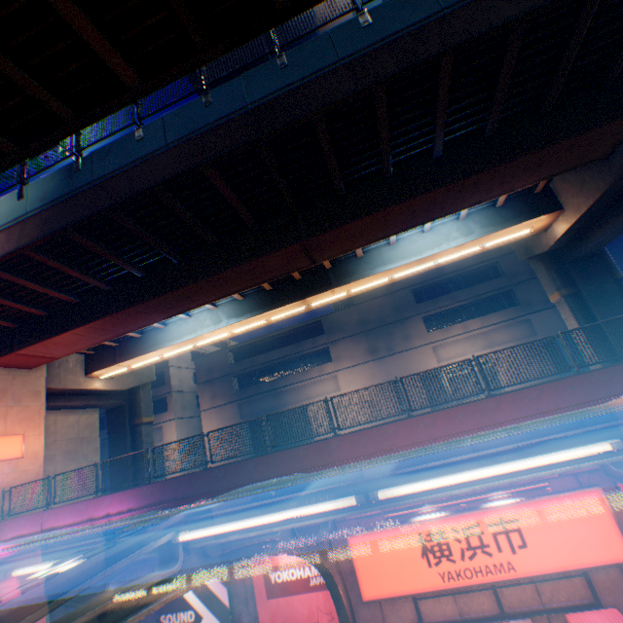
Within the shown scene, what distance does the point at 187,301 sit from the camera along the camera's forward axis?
13.6 m

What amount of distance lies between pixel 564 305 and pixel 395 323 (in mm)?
14528

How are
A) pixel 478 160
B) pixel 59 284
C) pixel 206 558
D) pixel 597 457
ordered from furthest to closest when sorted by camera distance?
pixel 59 284 → pixel 478 160 → pixel 206 558 → pixel 597 457

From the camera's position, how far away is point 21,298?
13.1 m

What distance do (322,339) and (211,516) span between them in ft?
94.9

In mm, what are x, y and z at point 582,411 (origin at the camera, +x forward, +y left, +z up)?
(5262, -4579, -1685)

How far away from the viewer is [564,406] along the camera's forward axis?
28.5 feet

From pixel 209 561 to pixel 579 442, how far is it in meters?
4.45

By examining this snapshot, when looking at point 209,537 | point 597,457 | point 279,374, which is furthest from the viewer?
point 279,374

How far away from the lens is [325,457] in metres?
10.0

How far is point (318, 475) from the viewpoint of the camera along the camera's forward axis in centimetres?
607

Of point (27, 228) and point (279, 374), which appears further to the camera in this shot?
point (279, 374)

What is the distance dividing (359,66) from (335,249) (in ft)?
19.3

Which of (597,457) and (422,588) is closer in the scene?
(597,457)

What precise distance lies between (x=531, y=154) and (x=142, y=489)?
17681 millimetres

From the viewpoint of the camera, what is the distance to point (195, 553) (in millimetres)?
3811

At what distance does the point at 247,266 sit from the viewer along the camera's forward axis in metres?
12.1

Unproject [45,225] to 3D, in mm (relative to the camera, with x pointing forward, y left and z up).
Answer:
(10258, 8767, 2837)

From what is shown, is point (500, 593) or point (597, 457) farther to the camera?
point (500, 593)

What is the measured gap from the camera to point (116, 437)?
2284 cm

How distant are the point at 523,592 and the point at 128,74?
15.3m

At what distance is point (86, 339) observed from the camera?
14.6 meters

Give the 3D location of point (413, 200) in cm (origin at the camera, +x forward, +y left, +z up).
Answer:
(1073, -350, 384)
